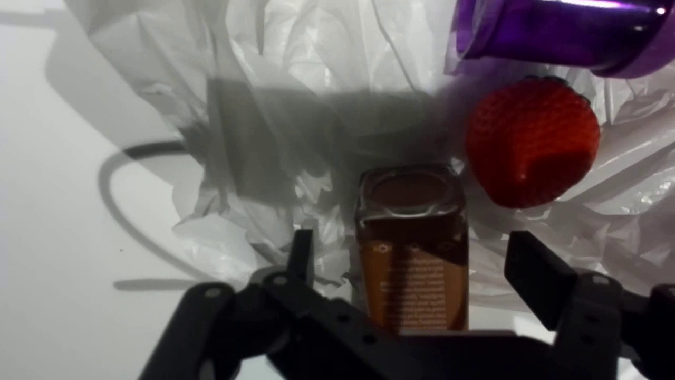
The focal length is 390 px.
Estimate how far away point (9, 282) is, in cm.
26.2
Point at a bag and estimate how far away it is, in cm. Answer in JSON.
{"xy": [295, 138], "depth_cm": 17.1}
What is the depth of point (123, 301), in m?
0.254
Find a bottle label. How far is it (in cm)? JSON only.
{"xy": [421, 295], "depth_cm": 15.0}
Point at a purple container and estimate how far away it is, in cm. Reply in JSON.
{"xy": [570, 36], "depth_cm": 10.8}
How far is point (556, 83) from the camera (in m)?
0.132
